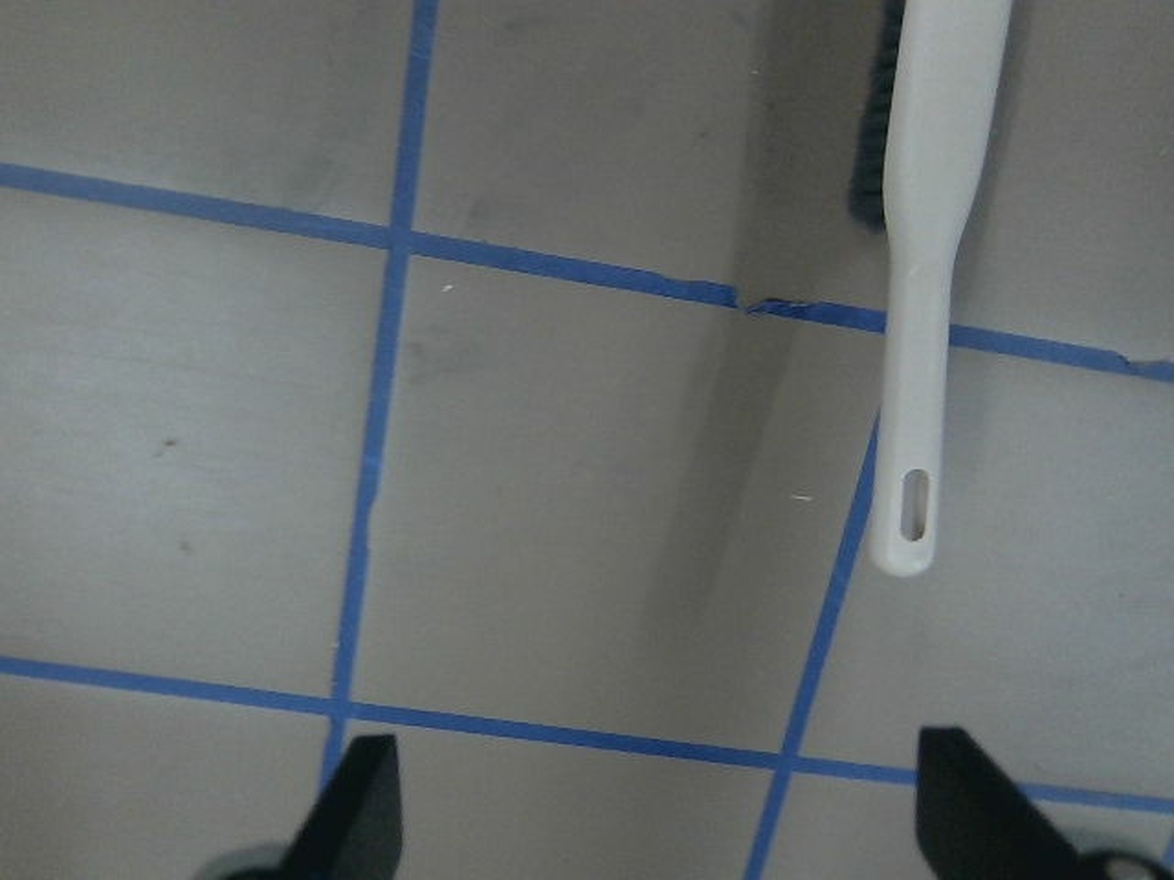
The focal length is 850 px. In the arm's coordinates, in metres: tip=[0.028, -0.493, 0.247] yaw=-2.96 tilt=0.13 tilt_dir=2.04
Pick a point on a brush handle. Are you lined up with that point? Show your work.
Brush handle: pixel (951, 37)
Where the gripper would land: (597, 450)
Gap right in the image ~ 0.131 m
Gap up in the image ~ 0.167 m
Image right, in the arm's axes = (cos(yaw), sin(yaw)) = (cos(-2.96), sin(-2.96)) = (-0.984, -0.181)
Image up, in the arm's axes = (-sin(yaw), cos(yaw)) = (0.181, -0.984)
Move = gap right * image right + gap up * image up = 0.131 * (-0.984, -0.181) + 0.167 * (0.181, -0.984) = (-0.099, -0.188) m
Target = tip + move = (0.028, -0.493) + (-0.099, -0.188) = (-0.071, -0.681) m
Length of the move = sqrt((-0.099)**2 + (-0.188)**2) = 0.212 m
Lined up (within 0.02 m)? 0.212 >= 0.02, so no
